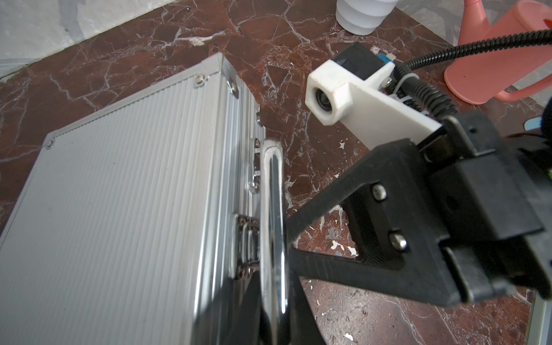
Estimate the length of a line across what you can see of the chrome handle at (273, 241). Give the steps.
Physical size: about 1.0 cm
Endpoints: (259, 242), (286, 241)
Apparent size = sqrt((286 - 259)^2 + (242 - 241)^2) = 27 px
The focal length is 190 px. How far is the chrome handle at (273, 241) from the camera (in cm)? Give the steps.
Distance from the camera = focal length * physical size / apparent size = 190 * 1.0 / 27 = 7.0 cm
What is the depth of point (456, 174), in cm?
7.3
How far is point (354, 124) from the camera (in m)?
0.14
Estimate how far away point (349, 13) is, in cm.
37.3
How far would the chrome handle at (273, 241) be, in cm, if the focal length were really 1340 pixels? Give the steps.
Distance from the camera = focal length * physical size / apparent size = 1340 * 1.0 / 27 = 49.6 cm
